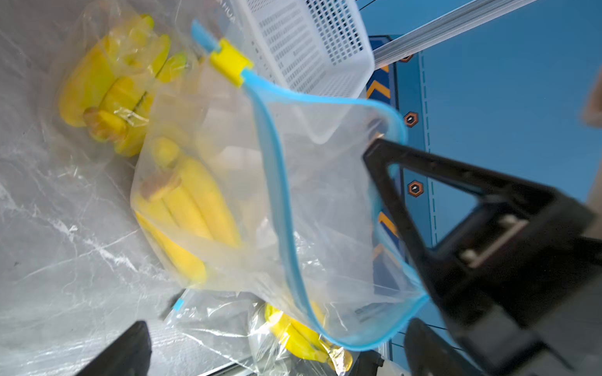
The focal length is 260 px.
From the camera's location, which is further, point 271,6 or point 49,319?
point 271,6

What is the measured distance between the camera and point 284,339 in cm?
46.4

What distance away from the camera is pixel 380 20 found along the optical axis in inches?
30.05

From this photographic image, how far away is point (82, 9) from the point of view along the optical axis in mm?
293

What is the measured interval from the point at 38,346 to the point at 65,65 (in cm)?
28.4

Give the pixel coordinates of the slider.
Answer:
(231,62)

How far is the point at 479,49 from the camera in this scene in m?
0.73

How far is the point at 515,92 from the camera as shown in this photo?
66.9 centimetres

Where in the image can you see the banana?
(198, 208)

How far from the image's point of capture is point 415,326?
0.320ft

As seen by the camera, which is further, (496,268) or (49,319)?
(49,319)

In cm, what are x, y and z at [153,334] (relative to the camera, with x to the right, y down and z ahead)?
(-19.2, 17.7, 32.5)

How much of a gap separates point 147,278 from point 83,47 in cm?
27.7

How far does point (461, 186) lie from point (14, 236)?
1.238 feet

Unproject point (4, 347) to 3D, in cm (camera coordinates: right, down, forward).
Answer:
(-28.1, 14.2, 22.6)

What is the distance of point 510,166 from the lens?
0.66 metres

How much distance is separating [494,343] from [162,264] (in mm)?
354

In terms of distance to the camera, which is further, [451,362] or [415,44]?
[415,44]

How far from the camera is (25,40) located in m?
0.25
